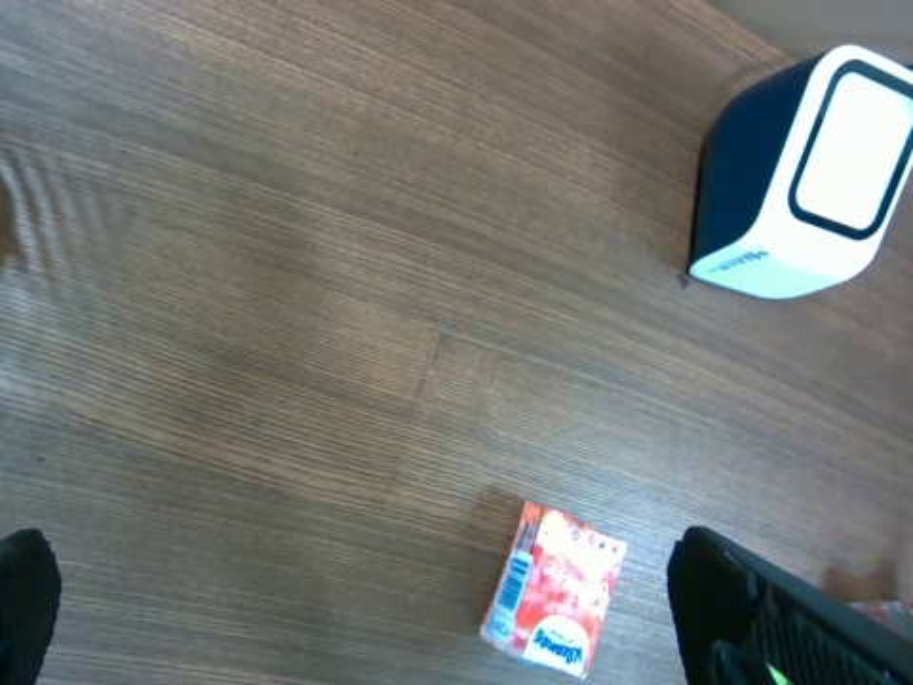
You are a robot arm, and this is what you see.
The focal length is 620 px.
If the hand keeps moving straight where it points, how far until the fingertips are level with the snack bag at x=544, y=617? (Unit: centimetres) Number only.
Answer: 14.4
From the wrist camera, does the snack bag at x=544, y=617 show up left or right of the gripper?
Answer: right
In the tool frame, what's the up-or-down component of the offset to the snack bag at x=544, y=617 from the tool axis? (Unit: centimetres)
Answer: 18.3 down
